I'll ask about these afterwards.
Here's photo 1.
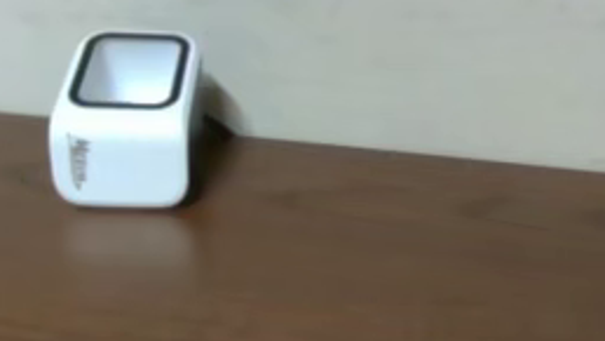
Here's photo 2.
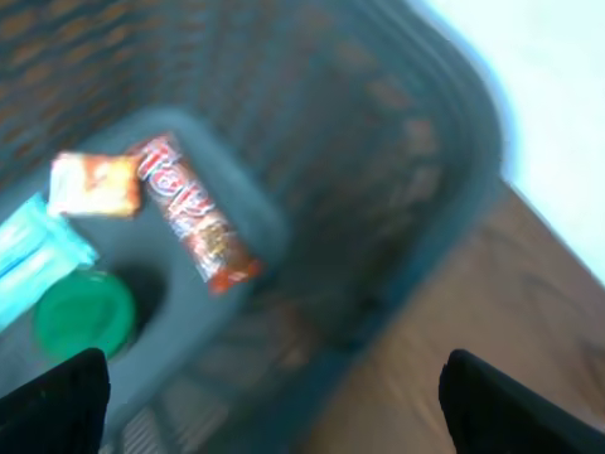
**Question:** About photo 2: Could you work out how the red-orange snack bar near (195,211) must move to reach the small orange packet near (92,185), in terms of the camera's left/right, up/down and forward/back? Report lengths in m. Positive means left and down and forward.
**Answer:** 0.091, -0.022, -0.030

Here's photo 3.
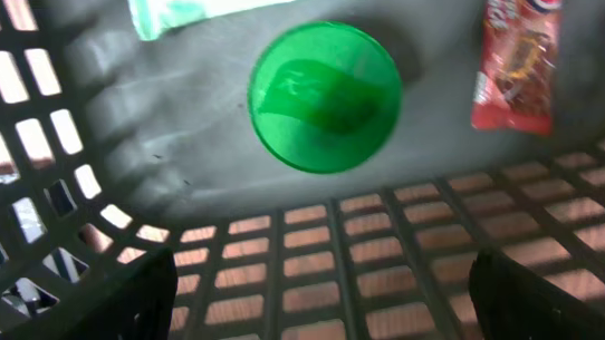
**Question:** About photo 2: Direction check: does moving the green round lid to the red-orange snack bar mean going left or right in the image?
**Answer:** right

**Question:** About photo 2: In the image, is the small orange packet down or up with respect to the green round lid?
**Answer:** up

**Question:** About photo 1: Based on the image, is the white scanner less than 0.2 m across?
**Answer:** Yes

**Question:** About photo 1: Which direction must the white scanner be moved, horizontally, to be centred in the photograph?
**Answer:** right

